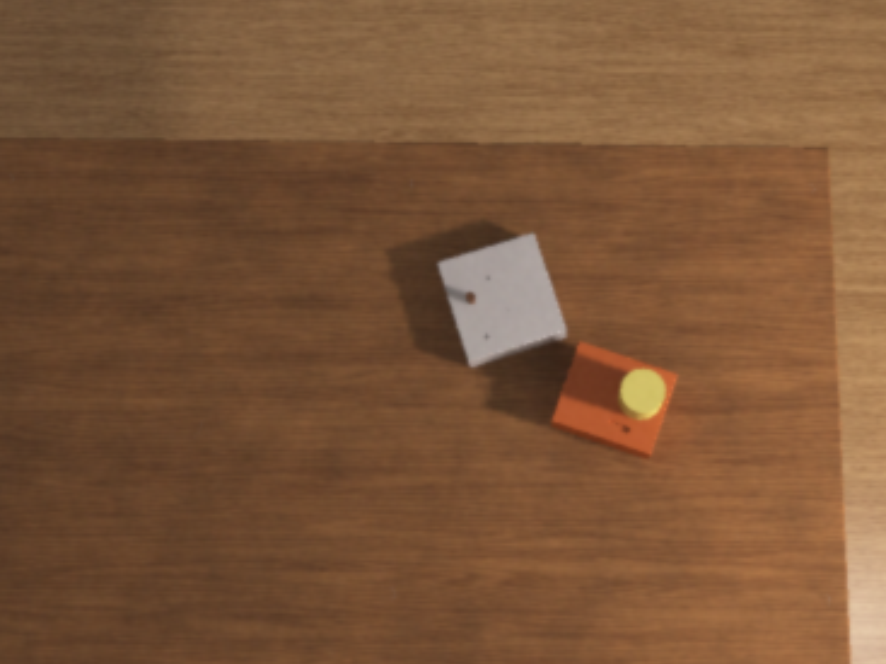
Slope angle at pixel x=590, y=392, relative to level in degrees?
0
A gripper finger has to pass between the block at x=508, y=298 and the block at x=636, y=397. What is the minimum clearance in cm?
1.7
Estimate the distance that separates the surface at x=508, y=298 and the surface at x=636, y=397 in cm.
16.1
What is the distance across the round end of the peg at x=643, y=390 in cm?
3.9
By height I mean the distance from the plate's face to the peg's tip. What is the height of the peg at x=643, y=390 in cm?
3.8
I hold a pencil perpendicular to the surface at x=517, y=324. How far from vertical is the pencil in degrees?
0
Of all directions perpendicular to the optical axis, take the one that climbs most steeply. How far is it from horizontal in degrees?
15
